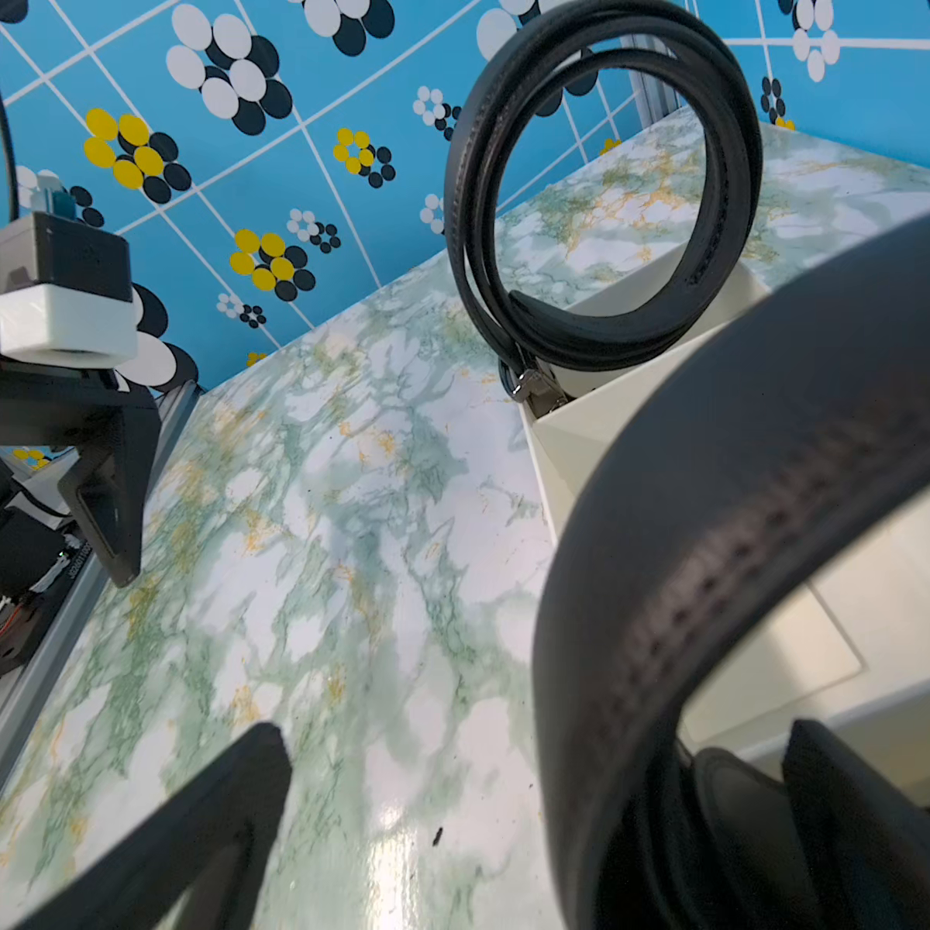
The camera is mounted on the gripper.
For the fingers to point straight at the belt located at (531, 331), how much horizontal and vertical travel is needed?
right 0.3 cm; up 3.4 cm
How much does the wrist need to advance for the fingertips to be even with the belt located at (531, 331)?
15.6 cm
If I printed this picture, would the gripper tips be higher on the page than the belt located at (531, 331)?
no
